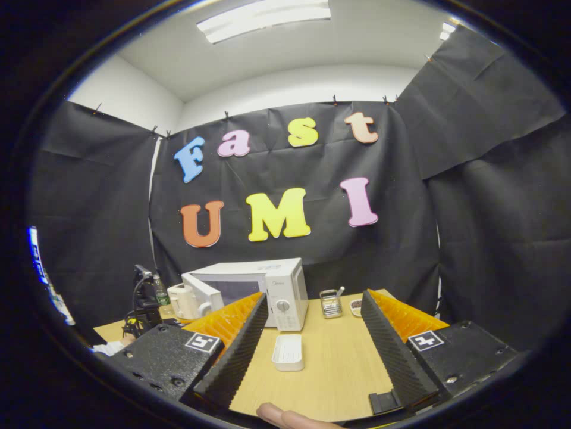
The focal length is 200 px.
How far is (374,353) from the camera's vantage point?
322 mm

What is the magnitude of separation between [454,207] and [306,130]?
1.023m

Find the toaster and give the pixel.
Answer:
[181,300]

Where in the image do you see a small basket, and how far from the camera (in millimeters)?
[331,302], 672 millimeters

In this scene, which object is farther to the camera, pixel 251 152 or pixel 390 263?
pixel 251 152

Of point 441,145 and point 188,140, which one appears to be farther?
point 188,140

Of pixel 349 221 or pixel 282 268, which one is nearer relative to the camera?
pixel 282 268

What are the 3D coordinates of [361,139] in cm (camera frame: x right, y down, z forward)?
(46.7, -54.3, 104.4)

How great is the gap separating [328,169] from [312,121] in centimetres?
43.8

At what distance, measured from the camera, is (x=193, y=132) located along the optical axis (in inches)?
49.33

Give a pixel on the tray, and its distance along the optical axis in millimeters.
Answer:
(288, 351), 366 millimeters

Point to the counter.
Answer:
[334, 363]

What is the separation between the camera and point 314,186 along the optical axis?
3.514 feet

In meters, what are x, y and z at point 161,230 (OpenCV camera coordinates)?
(-0.842, 0.113, 1.086)

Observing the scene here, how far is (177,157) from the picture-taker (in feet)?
3.951

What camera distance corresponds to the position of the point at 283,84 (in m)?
1.476

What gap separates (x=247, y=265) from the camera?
0.773 metres

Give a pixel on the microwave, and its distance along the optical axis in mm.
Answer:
[287, 288], 540 mm

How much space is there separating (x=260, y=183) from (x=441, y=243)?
1127 millimetres

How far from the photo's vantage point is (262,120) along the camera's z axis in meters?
1.221

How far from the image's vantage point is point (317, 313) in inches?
26.58

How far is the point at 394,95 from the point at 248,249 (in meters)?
1.664
